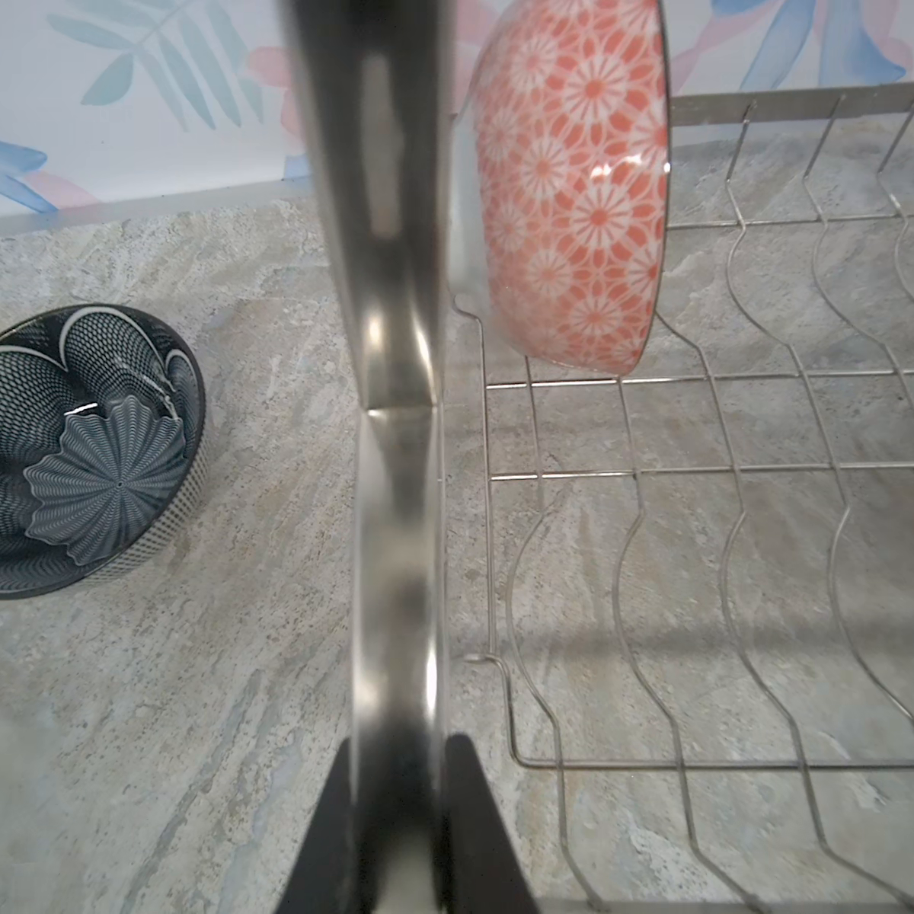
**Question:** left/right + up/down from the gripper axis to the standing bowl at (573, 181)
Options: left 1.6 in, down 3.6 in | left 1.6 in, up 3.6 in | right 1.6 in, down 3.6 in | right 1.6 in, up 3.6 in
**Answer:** right 1.6 in, up 3.6 in

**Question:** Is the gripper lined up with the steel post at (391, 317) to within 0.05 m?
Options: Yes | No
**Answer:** No

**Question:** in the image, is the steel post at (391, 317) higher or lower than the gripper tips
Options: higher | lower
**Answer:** higher

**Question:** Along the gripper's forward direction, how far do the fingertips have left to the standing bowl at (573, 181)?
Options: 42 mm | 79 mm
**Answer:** 79 mm

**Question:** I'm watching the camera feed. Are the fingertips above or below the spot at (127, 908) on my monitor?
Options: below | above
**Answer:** above

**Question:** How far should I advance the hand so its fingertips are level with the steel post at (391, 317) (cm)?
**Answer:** 0.6 cm

